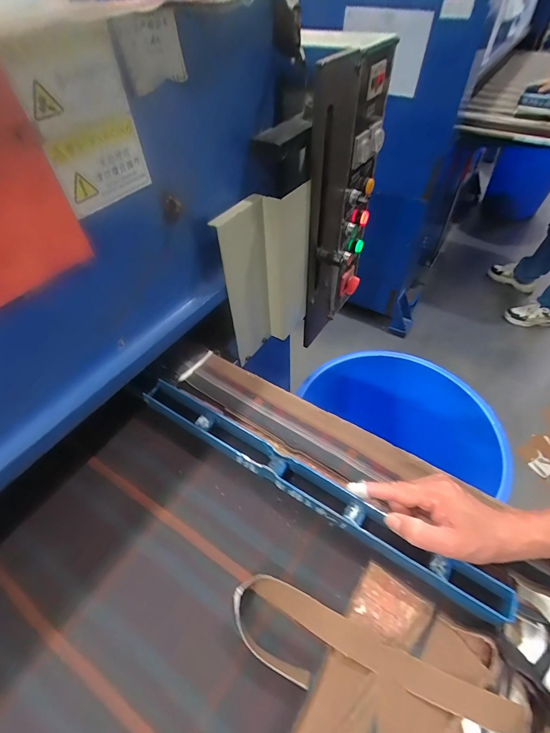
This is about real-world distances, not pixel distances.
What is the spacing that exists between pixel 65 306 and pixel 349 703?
0.452 meters

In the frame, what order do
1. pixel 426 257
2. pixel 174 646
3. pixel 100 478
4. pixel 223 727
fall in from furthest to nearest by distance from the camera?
1. pixel 426 257
2. pixel 100 478
3. pixel 174 646
4. pixel 223 727

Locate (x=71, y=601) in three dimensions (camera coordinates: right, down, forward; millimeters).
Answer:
(-200, 232, 339)

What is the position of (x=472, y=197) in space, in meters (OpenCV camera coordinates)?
(1.238, -1.056, 2.152)

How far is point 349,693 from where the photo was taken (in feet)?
0.983

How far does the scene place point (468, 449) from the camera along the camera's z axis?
3.442ft

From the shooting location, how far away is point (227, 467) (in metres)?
0.430

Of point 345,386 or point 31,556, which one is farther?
point 345,386

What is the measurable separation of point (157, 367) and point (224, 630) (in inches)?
12.98

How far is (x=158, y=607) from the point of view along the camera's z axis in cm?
33.7

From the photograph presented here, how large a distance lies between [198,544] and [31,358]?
260mm

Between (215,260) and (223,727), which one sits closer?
(223,727)

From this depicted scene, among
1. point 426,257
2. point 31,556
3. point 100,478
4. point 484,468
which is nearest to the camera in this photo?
point 31,556

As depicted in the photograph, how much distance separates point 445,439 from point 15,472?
1.103 metres

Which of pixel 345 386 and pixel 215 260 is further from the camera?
pixel 345 386

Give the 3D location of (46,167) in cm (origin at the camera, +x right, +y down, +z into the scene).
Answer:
(-18.1, -15.8, 27.3)

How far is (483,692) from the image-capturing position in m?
0.294

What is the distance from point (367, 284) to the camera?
5.544 ft

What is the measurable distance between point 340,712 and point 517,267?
86.37 inches

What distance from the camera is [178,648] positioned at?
31.8cm

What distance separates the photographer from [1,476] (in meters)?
0.326

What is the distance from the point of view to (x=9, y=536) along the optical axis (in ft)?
1.248

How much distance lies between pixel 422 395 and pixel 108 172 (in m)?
1.006
